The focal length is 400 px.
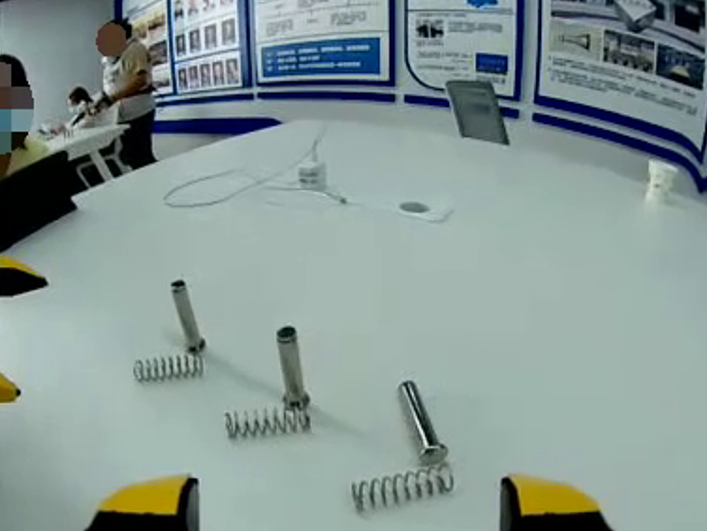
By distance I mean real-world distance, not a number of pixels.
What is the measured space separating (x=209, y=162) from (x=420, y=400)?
74.7 centimetres

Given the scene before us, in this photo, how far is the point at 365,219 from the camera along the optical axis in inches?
19.71

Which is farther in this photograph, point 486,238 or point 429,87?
point 429,87

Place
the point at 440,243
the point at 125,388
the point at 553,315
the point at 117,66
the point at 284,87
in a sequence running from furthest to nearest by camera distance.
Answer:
the point at 284,87, the point at 117,66, the point at 440,243, the point at 553,315, the point at 125,388

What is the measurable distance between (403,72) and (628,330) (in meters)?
2.23

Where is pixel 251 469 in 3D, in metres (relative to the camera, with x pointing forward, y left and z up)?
(0.192, 0.057, -0.112)

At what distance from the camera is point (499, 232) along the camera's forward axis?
0.47 metres

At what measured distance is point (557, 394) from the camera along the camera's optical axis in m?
0.23

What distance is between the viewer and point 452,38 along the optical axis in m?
1.90

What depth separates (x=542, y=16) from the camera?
1.56 metres

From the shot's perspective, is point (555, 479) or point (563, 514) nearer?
point (563, 514)

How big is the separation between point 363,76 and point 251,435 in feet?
8.15

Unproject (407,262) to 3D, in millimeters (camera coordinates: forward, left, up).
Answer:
(400, -54, 3)

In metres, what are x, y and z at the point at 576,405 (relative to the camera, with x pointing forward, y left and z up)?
(0.225, -0.152, -0.092)

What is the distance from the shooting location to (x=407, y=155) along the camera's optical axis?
2.678 ft

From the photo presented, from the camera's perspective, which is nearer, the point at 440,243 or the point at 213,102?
the point at 440,243

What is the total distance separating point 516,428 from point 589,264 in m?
0.27

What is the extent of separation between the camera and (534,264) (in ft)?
1.30

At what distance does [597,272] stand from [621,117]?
179.0cm

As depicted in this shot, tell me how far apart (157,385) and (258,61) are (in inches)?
119.05

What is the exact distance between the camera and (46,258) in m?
0.44

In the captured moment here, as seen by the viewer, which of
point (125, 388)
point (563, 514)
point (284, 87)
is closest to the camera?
point (563, 514)

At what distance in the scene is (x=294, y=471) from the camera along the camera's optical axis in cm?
19.3
